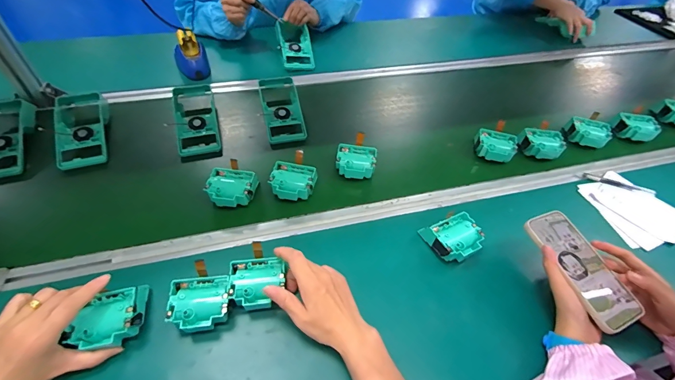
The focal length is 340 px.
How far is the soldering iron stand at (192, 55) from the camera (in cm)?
85.0
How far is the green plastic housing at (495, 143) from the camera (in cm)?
71.2
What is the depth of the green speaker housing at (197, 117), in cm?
72.5
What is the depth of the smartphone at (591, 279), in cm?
47.0
